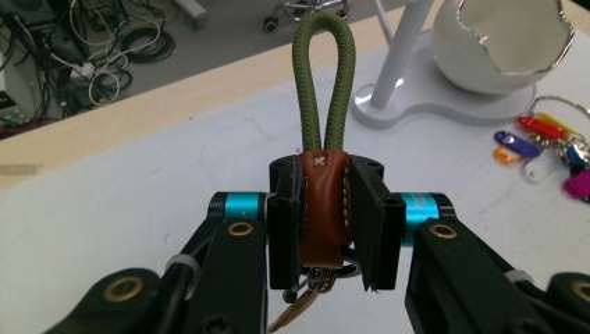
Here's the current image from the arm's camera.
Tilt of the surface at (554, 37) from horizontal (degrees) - 71°
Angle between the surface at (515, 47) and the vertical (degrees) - 27°
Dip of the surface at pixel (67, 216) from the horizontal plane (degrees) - 0°
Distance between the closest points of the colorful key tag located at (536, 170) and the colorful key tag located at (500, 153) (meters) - 0.01 metres
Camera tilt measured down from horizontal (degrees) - 59°
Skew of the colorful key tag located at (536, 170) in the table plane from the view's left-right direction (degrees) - 30°
